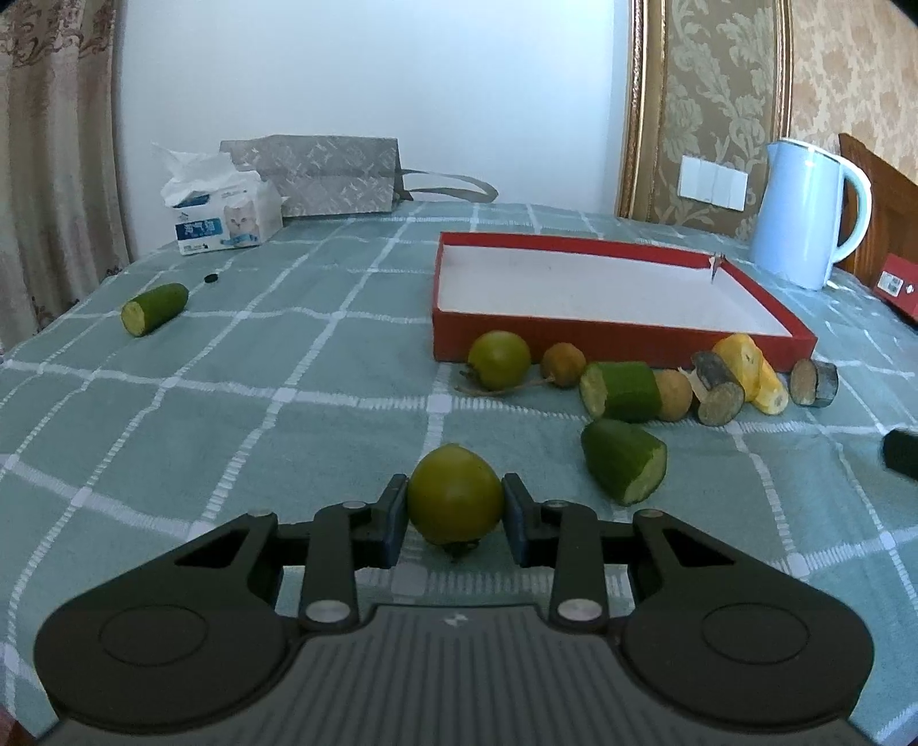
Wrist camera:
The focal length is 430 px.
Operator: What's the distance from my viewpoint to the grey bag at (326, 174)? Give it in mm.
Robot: 567 mm.
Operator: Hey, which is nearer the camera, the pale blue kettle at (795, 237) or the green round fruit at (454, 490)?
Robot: The green round fruit.
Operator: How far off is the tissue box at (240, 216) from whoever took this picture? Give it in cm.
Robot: 46.2 cm.
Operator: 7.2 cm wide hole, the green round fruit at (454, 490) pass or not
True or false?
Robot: True.
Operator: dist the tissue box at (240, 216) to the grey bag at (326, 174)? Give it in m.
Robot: 0.164 m.
